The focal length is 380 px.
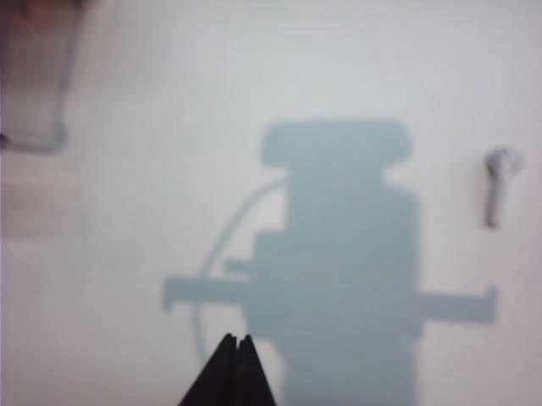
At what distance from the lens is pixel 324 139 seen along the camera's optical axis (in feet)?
0.761

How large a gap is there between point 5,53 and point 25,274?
159mm

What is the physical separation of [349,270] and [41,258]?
0.202 m

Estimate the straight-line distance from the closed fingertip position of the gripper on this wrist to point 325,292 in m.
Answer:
0.135

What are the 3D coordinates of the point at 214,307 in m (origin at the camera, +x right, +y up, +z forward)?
(-0.037, -0.065, 0.235)

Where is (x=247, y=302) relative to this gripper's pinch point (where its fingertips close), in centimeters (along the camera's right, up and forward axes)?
(-0.8, -2.3, 13.6)

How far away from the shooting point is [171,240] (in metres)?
0.243

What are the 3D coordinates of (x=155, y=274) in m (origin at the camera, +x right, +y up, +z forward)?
(-0.076, -0.046, 0.243)

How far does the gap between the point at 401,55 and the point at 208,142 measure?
128 millimetres

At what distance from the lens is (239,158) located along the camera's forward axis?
0.240 metres

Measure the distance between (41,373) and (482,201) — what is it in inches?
11.49

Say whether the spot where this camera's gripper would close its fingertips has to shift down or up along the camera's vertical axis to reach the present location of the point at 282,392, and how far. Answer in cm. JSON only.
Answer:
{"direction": "down", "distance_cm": 7.4}

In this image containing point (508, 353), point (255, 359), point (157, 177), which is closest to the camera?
point (255, 359)

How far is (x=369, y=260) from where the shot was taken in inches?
8.74

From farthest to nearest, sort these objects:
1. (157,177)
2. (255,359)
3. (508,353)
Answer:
1. (157,177)
2. (508,353)
3. (255,359)

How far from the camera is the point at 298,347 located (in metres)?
0.225

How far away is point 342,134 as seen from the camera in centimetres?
23.0

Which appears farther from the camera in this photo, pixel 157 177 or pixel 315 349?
pixel 157 177

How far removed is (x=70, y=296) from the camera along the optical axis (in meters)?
0.252

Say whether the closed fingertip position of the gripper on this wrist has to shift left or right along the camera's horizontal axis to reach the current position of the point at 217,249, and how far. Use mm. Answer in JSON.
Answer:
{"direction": "left", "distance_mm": 27}

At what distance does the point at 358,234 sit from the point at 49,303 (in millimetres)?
205

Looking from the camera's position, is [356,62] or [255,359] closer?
[255,359]

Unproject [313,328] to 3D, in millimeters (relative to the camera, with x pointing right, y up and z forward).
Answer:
(22, -74, 224)

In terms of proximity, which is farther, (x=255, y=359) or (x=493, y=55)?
(x=493, y=55)

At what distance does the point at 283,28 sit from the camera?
243 millimetres

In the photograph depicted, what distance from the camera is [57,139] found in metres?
0.263

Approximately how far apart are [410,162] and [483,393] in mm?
131
